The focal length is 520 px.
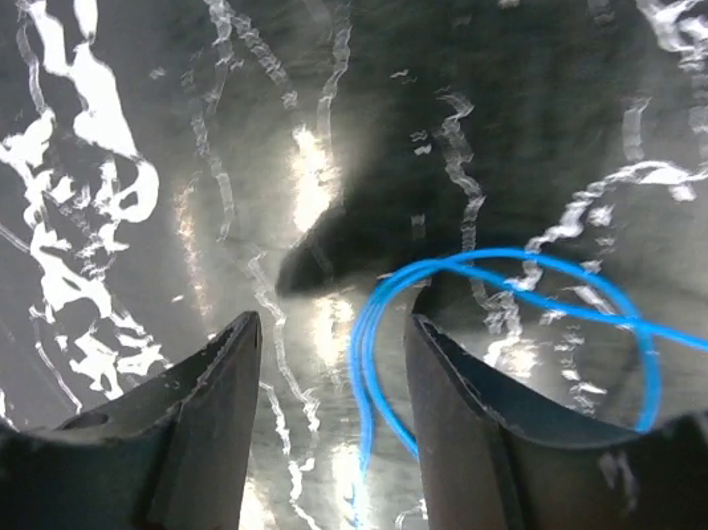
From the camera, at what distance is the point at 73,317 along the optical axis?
187 millimetres

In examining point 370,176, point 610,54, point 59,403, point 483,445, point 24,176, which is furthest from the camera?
point 59,403

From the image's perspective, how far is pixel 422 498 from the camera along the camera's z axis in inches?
7.18

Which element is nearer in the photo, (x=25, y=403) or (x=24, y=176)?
(x=24, y=176)

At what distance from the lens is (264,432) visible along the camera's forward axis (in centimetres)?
18.8

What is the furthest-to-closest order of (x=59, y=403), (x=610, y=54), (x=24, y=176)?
(x=59, y=403) > (x=24, y=176) > (x=610, y=54)

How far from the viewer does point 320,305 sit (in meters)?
0.16

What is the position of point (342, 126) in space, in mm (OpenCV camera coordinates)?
(-3, -36, 133)

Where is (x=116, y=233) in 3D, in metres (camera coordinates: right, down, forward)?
(-0.077, -0.010, 0.166)

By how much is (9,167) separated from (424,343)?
146 millimetres

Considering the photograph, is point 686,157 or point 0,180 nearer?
point 686,157

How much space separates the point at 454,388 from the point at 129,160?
117 millimetres

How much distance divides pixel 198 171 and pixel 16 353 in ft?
0.41

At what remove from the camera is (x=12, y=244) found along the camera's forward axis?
0.18 meters

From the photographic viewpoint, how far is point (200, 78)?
0.447 ft

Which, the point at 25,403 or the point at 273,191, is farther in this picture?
the point at 25,403

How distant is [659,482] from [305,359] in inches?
5.34

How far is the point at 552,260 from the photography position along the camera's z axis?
0.14 metres

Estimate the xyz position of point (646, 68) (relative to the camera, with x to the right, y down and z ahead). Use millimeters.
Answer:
(63, -42, 111)

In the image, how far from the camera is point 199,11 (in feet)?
0.42

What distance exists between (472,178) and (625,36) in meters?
0.04

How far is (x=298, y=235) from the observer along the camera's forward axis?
5.88 inches

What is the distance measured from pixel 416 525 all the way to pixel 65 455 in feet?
0.56
